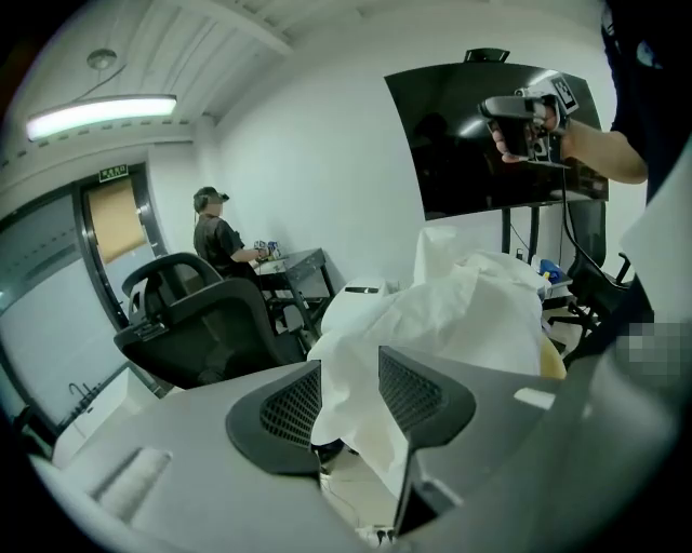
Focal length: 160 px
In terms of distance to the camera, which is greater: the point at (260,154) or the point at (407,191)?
The point at (260,154).
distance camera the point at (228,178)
1.54 m.
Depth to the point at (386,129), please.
0.88 m.
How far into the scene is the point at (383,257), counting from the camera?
1.31 m.
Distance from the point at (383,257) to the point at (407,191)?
0.54 m.
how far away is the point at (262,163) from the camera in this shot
1.31 m.
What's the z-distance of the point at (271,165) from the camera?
1.29 m.
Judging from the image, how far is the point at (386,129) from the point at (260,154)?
1.20 m.
